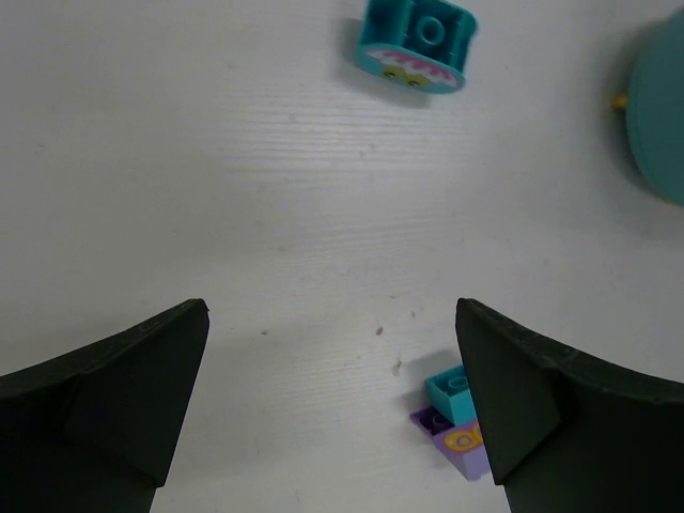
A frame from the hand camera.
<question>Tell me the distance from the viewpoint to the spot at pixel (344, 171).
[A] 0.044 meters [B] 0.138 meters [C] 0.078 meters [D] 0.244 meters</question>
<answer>[D]</answer>
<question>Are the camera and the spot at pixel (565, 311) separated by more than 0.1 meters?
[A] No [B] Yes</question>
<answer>[B]</answer>
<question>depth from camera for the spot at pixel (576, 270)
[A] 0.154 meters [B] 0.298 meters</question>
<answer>[B]</answer>
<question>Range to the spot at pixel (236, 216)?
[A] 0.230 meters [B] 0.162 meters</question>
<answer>[A]</answer>
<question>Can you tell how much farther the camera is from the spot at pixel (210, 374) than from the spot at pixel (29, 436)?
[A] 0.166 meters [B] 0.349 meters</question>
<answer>[A]</answer>
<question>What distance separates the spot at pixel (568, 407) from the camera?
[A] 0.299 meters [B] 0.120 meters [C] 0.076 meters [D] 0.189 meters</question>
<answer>[C]</answer>
